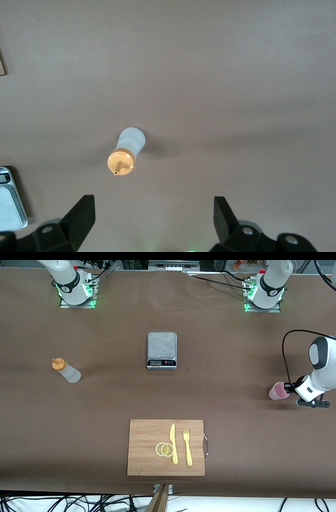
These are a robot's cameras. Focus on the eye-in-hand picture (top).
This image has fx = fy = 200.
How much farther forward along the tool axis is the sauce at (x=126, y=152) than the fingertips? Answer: roughly 24.5cm
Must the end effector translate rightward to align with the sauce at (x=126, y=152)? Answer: no
